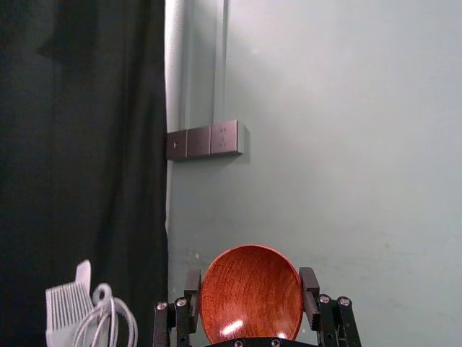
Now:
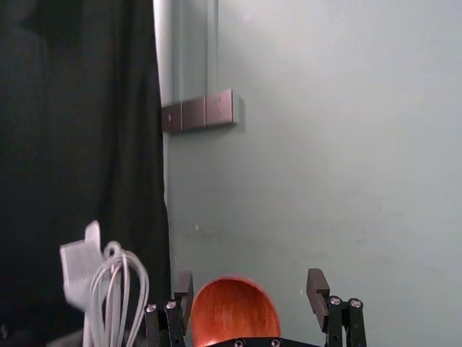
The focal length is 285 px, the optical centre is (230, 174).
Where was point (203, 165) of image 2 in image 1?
[206, 194]
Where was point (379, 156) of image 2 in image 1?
[386, 193]
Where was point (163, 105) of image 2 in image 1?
[169, 132]
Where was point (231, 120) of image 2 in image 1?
[236, 150]
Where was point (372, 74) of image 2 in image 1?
[379, 110]
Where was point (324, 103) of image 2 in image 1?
[330, 136]
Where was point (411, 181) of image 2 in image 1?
[420, 220]
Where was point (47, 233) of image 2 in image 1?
[43, 260]
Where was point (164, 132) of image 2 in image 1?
[169, 159]
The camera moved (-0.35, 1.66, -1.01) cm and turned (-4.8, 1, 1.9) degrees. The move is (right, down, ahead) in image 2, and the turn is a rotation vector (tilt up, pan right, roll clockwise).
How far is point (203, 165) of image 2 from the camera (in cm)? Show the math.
In image 1: (206, 194)
Lens distortion: small
Without the rotation = (206, 194) rotated by (4.8, -1, -1.9) degrees = (201, 171)
Parallax in y = 171 - 165 = 6 px, too small to triangulate
Depth by eye: about 83.7 cm
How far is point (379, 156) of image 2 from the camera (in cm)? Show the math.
In image 1: (386, 193)
Lens distortion: small
Without the rotation = (386, 193) rotated by (4.8, -1, -1.9) degrees = (380, 164)
Parallax in y = 164 - 156 = 8 px, too small to triangulate
Depth by eye: about 59.8 cm
